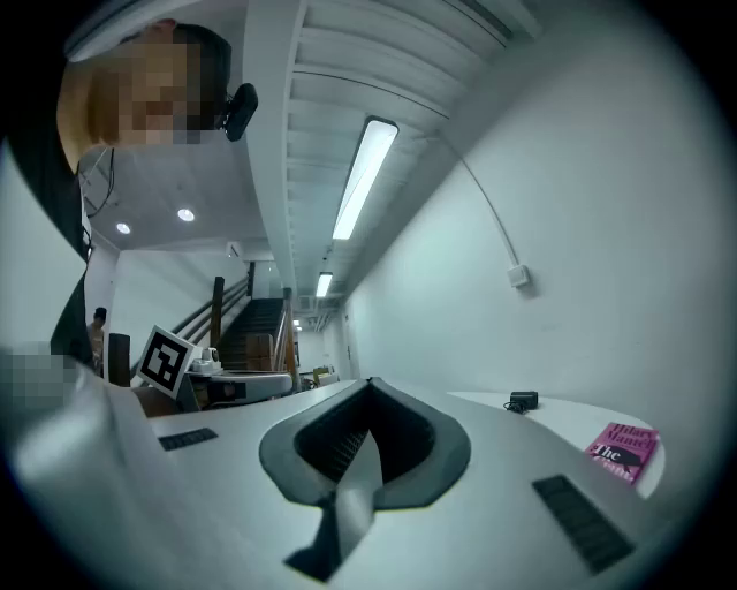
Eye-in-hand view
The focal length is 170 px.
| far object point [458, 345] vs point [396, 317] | Point [396, 317] |
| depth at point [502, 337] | 30.7 inches |
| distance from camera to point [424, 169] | 49.9 inches |
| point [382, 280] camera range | 84.9 inches |
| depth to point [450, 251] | 43.8 inches |
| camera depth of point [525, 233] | 25.1 inches |
